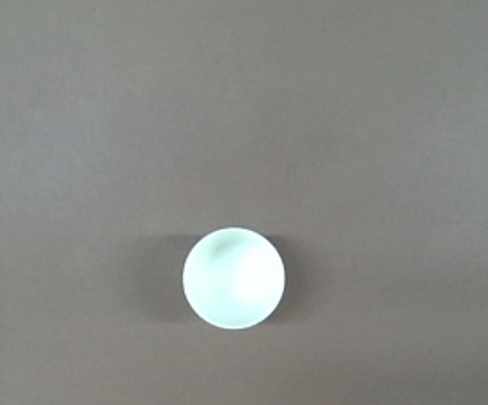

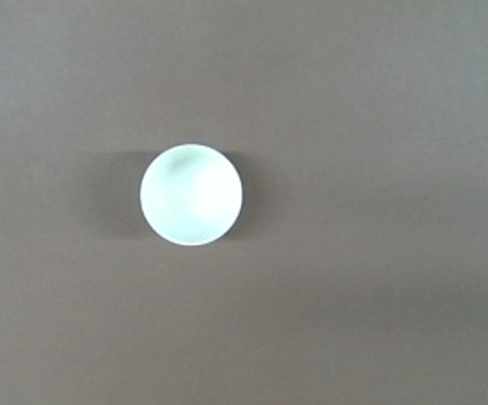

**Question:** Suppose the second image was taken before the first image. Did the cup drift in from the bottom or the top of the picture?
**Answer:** the top

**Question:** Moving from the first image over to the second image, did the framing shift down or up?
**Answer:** down

